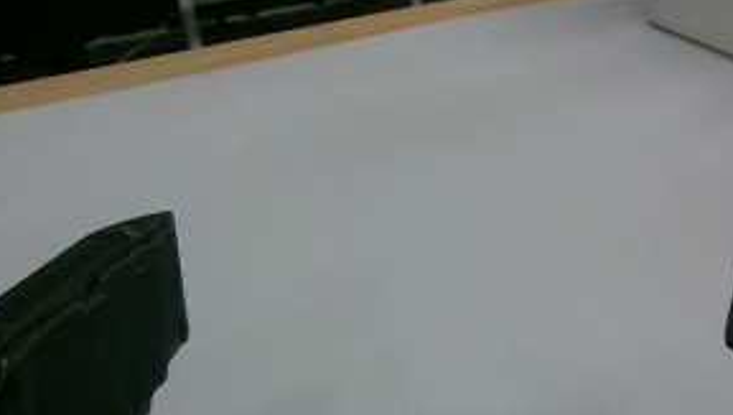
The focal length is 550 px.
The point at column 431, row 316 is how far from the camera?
22.9 centimetres
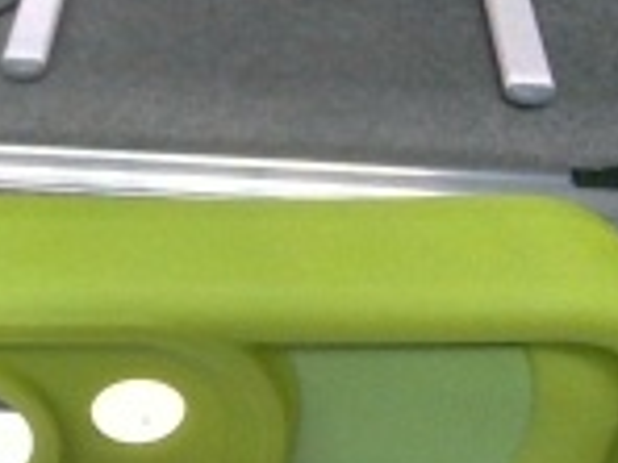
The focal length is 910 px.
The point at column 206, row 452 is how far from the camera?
7.3 centimetres
